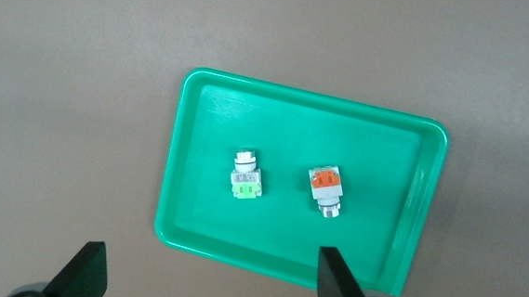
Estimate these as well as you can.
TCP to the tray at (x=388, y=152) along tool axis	0.301 m
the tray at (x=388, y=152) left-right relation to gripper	Right
